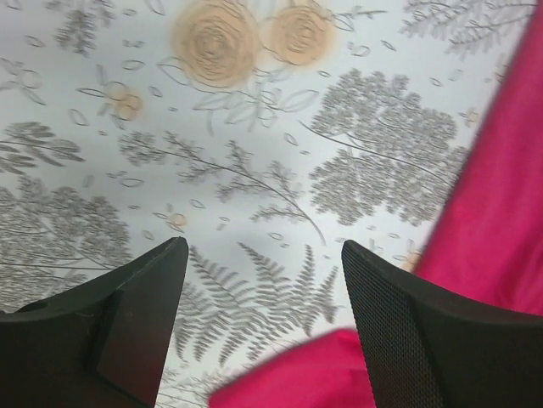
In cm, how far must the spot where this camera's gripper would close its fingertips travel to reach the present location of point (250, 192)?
4.8

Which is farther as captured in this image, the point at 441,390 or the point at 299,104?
the point at 299,104

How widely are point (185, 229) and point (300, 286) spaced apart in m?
0.087

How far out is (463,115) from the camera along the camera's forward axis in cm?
19.5

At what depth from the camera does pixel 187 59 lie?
0.156m

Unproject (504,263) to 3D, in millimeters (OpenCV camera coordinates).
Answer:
(177, 42, 243)

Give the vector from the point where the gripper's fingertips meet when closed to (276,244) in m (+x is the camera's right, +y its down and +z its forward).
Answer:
(0.008, 0.005, 0.057)

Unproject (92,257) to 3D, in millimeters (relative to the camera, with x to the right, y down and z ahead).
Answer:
(-97, 28, 186)

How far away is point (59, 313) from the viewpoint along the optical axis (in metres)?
0.067

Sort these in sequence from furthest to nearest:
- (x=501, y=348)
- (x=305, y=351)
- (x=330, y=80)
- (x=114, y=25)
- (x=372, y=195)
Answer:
1. (x=305, y=351)
2. (x=372, y=195)
3. (x=330, y=80)
4. (x=114, y=25)
5. (x=501, y=348)

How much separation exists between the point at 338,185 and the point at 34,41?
0.164m

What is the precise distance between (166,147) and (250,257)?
0.082m

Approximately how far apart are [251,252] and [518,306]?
223mm

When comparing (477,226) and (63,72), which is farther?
(477,226)

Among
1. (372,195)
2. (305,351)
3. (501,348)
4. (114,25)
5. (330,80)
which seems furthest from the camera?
(305,351)

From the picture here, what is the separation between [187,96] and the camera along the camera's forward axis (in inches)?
6.38

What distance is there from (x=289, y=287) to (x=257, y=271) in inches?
1.05

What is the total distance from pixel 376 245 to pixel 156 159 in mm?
148

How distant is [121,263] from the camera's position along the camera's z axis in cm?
19.1

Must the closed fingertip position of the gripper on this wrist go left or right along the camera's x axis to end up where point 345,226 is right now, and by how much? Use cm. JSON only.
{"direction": "right", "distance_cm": 5.3}

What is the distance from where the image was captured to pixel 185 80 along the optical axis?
159 millimetres

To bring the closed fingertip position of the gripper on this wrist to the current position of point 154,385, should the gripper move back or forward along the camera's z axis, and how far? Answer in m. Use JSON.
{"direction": "back", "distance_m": 0.039}

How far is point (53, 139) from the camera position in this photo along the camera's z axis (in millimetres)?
158

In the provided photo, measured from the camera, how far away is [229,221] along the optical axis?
19.4 cm

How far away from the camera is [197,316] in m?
0.216

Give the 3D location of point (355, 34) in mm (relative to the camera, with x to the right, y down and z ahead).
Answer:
(45, -86, 166)

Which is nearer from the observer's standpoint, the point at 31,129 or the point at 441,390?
the point at 441,390
